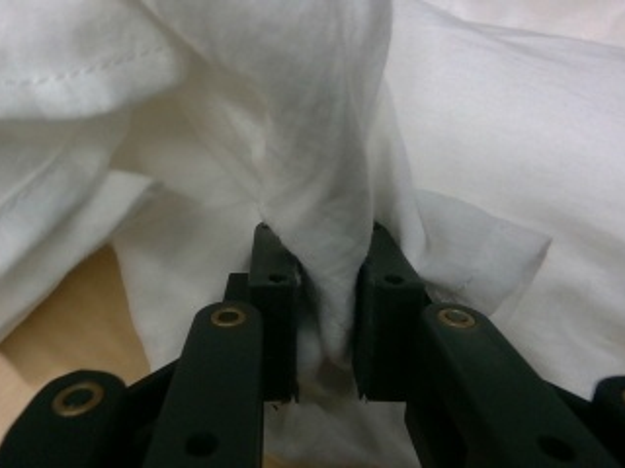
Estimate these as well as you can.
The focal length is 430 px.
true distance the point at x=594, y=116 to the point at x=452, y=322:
12.2 cm
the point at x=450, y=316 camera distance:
7.7 cm
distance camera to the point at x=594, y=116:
15.4 cm
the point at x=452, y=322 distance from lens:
7.4 cm
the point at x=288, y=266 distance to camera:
8.6 cm
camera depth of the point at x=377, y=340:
8.0 cm
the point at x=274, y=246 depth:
9.4 cm
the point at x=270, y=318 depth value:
7.9 cm
